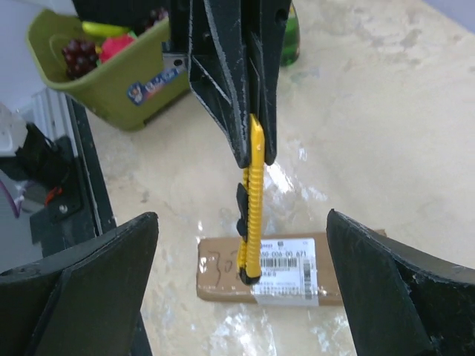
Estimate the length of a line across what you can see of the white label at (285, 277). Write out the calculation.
True size ~ 7.8 cm
Endpoints: (285, 239), (285, 305)
Apparent size = 305 - 239 = 66 px
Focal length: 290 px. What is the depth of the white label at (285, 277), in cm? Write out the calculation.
Distance from the camera = focal length * true size / apparent size = 290 * 7.8 / 66 = 34.3 cm
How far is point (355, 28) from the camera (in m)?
0.559
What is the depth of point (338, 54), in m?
0.544
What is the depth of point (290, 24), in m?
0.489
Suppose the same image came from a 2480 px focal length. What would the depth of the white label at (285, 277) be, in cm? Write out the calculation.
Distance from the camera = focal length * true size / apparent size = 2480 * 7.8 / 66 = 293.1 cm
